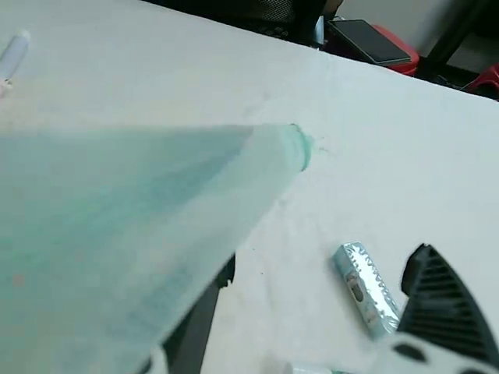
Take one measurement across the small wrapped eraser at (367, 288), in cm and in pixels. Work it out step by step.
Actual size ≈ 2.0 cm
Edge pixels: (352, 296), (382, 281)
Apparent size = √((382 - 352)² + (296 - 281)²) = 34 px
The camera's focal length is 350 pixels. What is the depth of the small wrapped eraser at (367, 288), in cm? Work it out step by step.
Depth = focal length × actual size / apparent size = 350 × 2.0 / 34 = 20.6 cm
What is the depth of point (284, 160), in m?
0.281
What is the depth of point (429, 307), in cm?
7.2
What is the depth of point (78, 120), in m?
0.258
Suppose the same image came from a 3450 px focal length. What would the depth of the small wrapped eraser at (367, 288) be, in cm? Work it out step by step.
Depth = focal length × actual size / apparent size = 3450 × 2.0 / 34 = 202.9 cm
